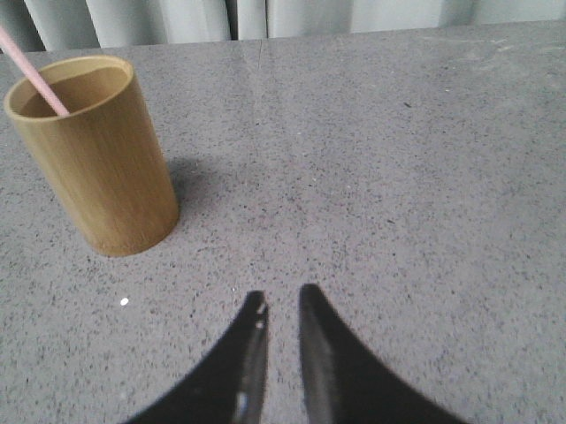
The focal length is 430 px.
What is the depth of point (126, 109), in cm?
27.7
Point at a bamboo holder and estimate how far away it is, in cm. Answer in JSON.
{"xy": [99, 156], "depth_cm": 27.7}
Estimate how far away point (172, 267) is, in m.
0.33
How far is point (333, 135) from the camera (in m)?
0.44
